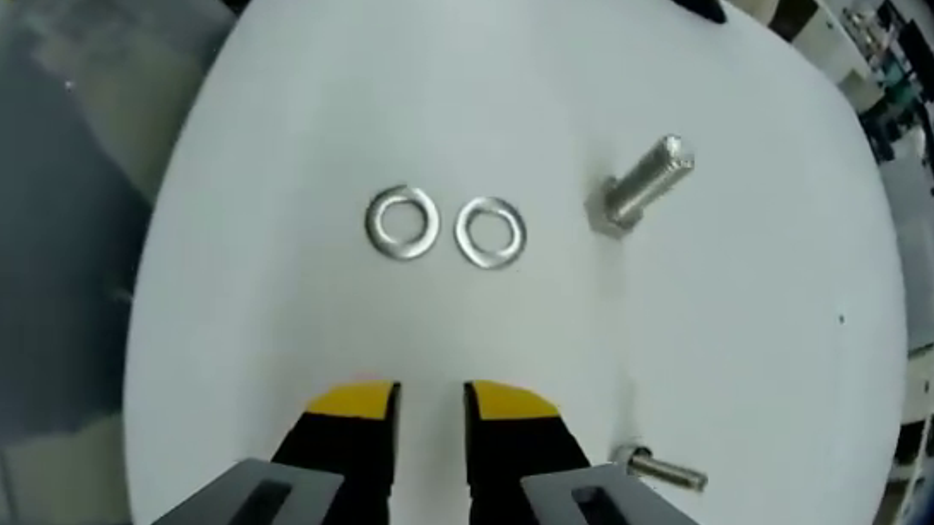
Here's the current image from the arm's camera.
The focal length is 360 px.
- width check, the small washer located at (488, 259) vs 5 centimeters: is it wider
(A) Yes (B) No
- B
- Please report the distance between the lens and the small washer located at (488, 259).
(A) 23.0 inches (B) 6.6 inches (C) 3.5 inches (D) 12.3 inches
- B
